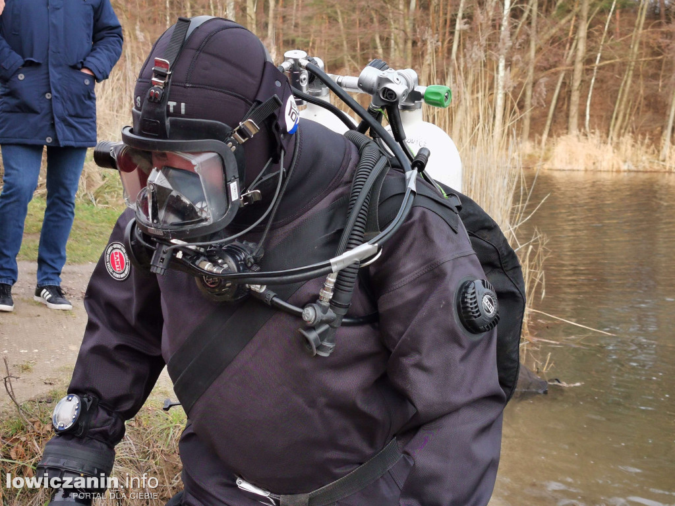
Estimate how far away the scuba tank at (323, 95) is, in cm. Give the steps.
Endpoints: (292, 50), (340, 133)
Actual size: about 33.2 cm
Apparent size = sqrt((340 - 292)^2 + (133 - 50)^2) = 96 px
Focal length: about 690 px
Depth = focal length * actual size / apparent size = 690 * 33.2 / 96 = 238.6 cm
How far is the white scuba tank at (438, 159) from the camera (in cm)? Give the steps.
Endpoints: (401, 110), (461, 191)
Actual size: about 37.3 cm
Apparent size = sqrt((461 - 401)^2 + (191 - 110)^2) = 101 px
Depth = focal length * actual size / apparent size = 690 * 37.3 / 101 = 254.8 cm
